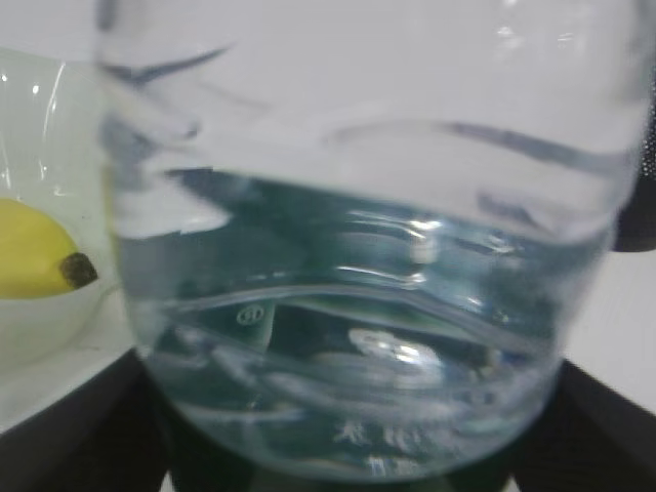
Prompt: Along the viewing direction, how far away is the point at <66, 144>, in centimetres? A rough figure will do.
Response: 25cm

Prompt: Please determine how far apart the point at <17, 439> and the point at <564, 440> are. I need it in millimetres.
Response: 86mm

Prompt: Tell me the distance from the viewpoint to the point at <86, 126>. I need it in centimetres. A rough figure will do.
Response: 25cm

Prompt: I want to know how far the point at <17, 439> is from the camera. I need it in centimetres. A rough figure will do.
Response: 7cm

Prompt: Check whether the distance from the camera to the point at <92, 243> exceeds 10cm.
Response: yes

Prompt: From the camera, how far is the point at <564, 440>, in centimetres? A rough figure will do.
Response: 9cm

